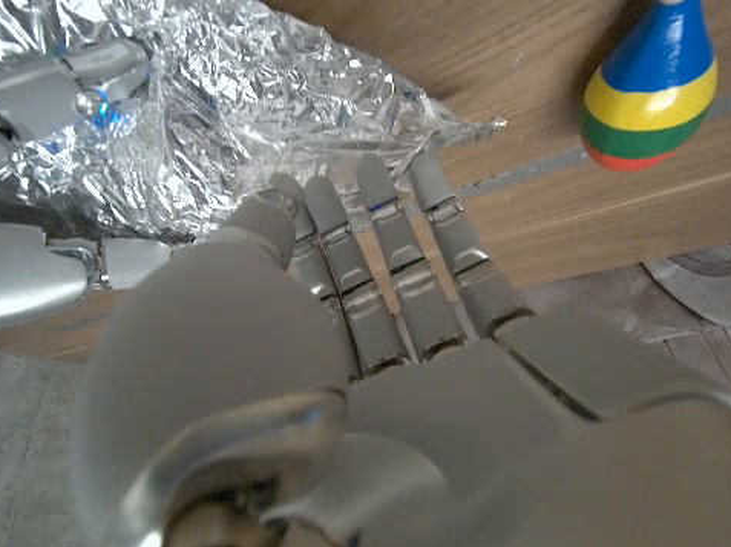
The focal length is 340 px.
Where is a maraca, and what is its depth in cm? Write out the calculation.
Pixel: (652, 85)
Opposite edges: (613, 50), (699, 124)
Apparent size = sqrt((699 - 613)^2 + (124 - 50)^2) = 113 px
Real size ≈ 5.4 cm
Distance = focal length * real size / apparent size = 340 * 5.4 / 113 = 16.2 cm
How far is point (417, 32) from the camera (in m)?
0.177
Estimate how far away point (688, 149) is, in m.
0.265
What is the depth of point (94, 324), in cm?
54.1
